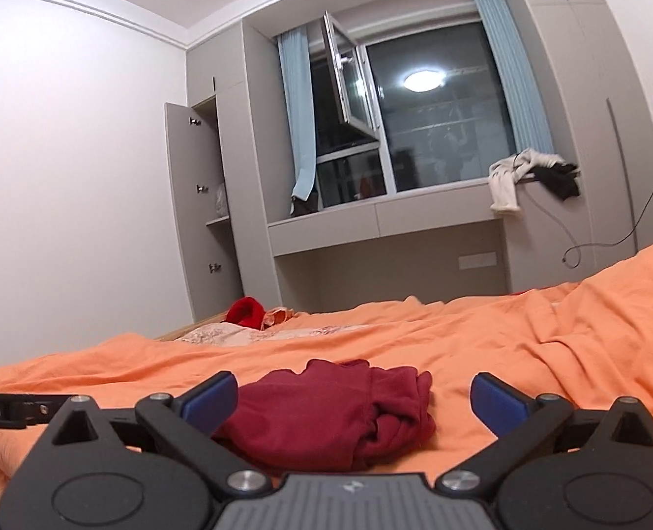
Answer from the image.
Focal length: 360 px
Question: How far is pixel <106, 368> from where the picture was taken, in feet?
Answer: 2.5 ft

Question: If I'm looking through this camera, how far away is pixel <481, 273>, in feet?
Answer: 7.6 ft

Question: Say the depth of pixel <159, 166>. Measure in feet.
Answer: 7.2 ft

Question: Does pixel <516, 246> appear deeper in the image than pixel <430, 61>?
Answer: no

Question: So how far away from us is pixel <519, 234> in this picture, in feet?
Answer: 5.5 ft

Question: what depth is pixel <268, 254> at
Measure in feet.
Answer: 7.7 ft

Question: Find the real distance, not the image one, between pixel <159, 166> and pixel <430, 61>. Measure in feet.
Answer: 7.3 ft

